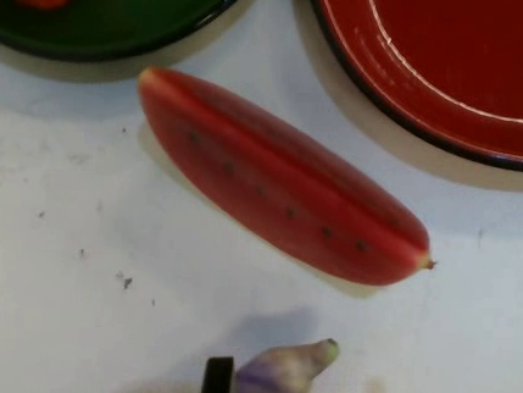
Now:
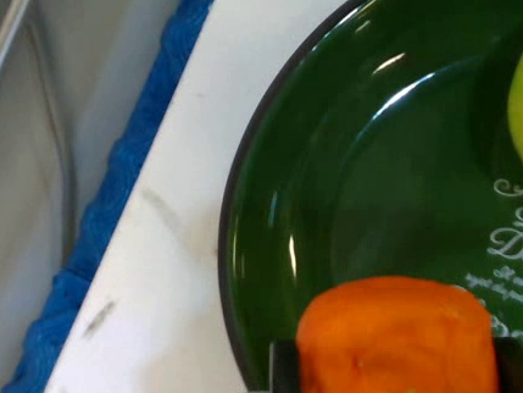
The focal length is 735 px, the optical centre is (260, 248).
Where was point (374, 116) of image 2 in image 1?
out of view
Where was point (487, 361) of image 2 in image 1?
out of view
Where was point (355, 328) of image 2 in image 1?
out of view
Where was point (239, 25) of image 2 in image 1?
out of view
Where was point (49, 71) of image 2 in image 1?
out of view
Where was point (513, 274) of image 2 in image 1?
out of view
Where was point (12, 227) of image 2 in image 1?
out of view
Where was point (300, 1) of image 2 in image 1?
out of view
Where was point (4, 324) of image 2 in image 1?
out of view
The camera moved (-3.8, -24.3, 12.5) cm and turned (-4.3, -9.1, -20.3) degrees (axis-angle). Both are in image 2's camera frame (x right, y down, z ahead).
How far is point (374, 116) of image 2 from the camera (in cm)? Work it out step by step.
In image 1: out of view, so can't triangulate
Depth ≈ 29.1 cm
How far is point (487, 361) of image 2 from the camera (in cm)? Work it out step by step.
In image 1: out of view, so can't triangulate
Depth ≈ 17.0 cm
